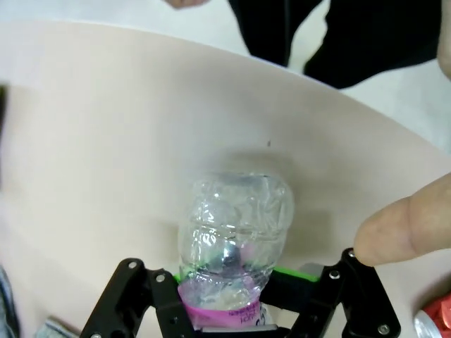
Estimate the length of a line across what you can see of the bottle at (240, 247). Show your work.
Physical span ≈ 4.5 cm
Edge pixels: (180, 228), (277, 259)
Apparent span = sqrt((277 - 180)^2 + (259 - 228)^2) = 102 px
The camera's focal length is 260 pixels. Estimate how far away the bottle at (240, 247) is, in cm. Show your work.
Distance = focal length * physical span / apparent span = 260 * 4.5 / 102 = 11.5 cm
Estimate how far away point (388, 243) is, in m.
0.08
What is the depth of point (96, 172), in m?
0.17
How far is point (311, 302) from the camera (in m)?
0.09
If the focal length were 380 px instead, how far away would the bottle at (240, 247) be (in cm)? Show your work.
Distance = focal length * physical span / apparent span = 380 * 4.5 / 102 = 16.8 cm
